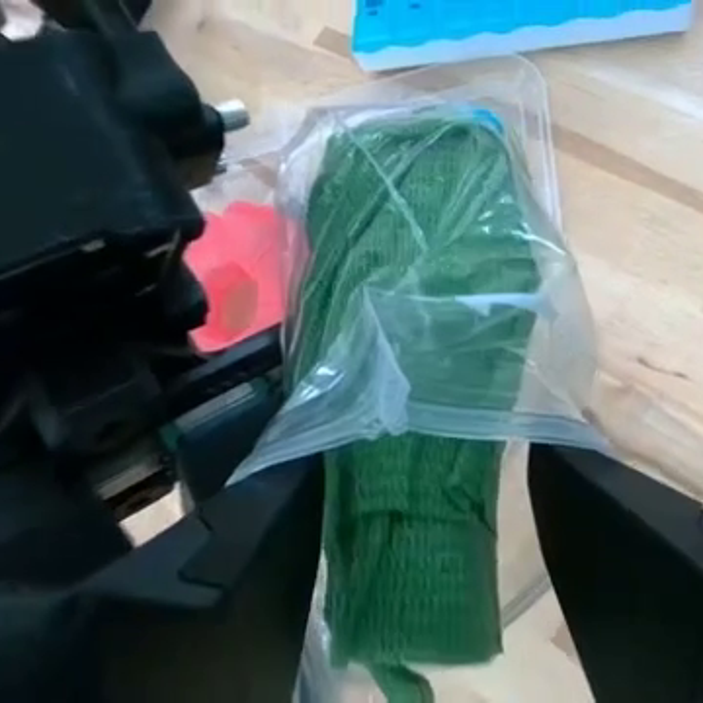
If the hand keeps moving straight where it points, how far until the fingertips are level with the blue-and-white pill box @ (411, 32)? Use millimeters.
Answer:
Looks like 312 mm.
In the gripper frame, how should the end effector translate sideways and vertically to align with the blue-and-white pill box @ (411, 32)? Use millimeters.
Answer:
Shift 10 mm right and 99 mm up.
